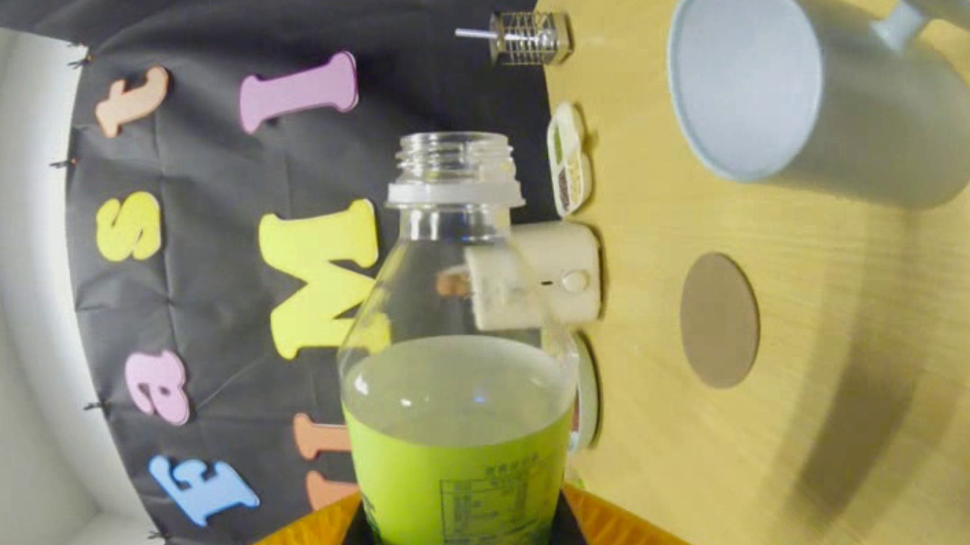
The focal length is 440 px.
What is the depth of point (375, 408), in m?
0.098
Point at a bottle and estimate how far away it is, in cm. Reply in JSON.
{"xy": [459, 358], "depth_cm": 9.6}
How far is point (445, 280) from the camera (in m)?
0.099
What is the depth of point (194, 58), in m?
0.720
